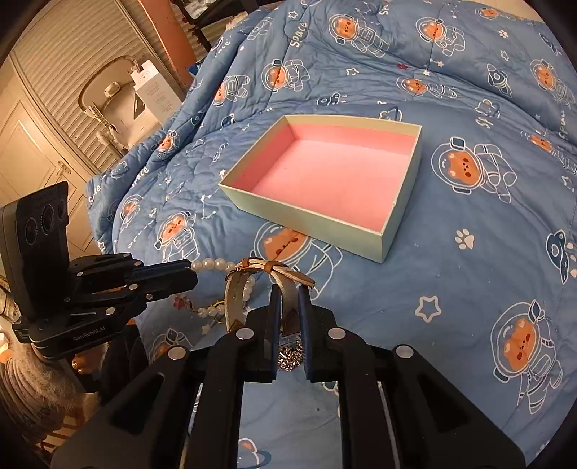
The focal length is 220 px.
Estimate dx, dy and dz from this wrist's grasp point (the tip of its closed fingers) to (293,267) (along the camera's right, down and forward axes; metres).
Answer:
(0.004, -0.004, 0.082)

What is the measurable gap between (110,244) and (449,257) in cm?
69.9

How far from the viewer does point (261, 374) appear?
0.07 metres

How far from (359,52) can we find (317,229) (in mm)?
413

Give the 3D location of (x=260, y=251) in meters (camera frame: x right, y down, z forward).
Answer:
(-0.029, 0.020, 0.236)

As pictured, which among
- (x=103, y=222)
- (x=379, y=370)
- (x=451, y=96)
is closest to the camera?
(x=379, y=370)

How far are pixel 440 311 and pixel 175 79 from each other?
1.07 meters

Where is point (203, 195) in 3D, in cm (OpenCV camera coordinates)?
(-13.9, -6.2, 34.4)

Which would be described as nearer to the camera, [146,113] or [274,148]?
[274,148]

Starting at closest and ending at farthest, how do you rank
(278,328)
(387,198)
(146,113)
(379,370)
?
(379,370), (278,328), (387,198), (146,113)

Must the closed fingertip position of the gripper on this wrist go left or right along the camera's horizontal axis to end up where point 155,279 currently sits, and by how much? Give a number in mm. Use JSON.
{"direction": "left", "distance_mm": 96}

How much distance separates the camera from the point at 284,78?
0.40 metres

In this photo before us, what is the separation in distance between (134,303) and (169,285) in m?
0.03

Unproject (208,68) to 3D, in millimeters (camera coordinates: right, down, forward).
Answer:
(-207, -431, 438)

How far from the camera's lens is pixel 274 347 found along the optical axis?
2.89 inches

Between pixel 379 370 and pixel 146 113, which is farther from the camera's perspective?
pixel 146 113

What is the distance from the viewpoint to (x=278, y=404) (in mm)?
136

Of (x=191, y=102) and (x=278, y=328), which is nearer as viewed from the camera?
(x=278, y=328)

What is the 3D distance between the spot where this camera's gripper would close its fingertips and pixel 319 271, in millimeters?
74

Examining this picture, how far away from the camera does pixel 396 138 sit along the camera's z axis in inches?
8.65

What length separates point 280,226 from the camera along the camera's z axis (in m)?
0.25

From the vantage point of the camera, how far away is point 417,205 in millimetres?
190

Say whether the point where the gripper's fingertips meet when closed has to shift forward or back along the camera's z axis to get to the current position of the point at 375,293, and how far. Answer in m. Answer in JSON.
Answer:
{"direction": "forward", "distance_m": 0.036}

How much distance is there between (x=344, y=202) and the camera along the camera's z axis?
0.758ft

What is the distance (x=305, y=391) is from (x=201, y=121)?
60.0 centimetres

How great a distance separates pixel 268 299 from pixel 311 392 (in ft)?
0.31

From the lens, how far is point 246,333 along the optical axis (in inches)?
3.08
